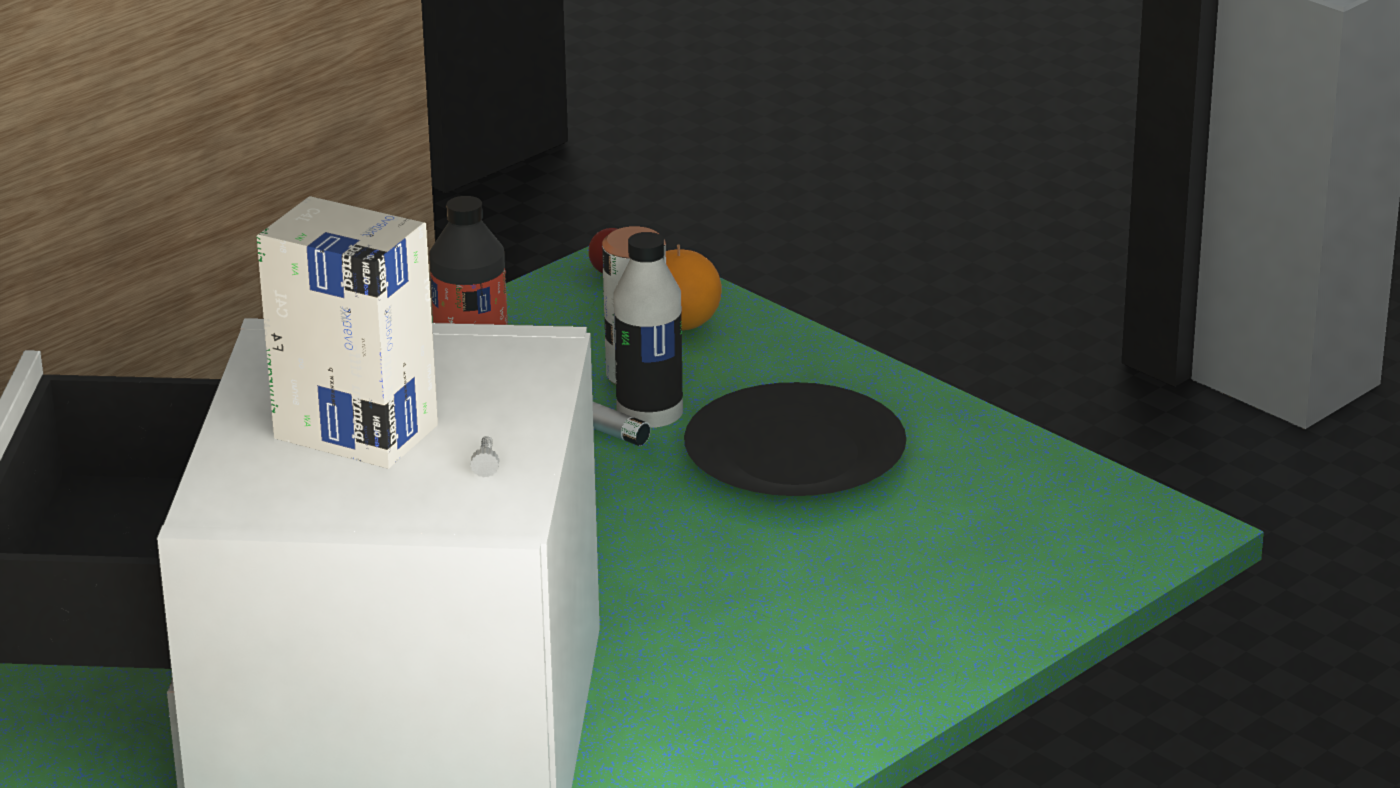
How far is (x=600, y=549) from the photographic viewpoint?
2.650 meters

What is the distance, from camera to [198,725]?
226.5cm

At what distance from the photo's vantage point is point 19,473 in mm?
2372

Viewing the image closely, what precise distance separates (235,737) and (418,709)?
12.9 centimetres

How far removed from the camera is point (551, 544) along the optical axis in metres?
2.211

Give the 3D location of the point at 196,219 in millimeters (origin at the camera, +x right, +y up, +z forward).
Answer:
(-471, 163, 3137)

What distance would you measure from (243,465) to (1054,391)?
223.8cm

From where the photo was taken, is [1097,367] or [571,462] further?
[1097,367]

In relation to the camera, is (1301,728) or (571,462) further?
(1301,728)

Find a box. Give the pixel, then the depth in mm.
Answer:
(348, 330), 2222 mm

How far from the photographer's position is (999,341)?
176.70 inches

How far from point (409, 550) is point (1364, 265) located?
230.9 cm

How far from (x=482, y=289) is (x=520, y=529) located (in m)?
0.681

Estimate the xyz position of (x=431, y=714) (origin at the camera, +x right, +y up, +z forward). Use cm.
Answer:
(-18.0, -21.5, 224.6)

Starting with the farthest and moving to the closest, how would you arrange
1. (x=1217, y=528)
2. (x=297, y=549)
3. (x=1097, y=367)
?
(x=1097, y=367) → (x=1217, y=528) → (x=297, y=549)

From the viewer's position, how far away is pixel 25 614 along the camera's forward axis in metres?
2.260

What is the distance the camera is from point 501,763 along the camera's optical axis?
2262 millimetres

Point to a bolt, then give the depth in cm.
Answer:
(485,459), 224.6 cm

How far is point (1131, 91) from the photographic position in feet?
16.950
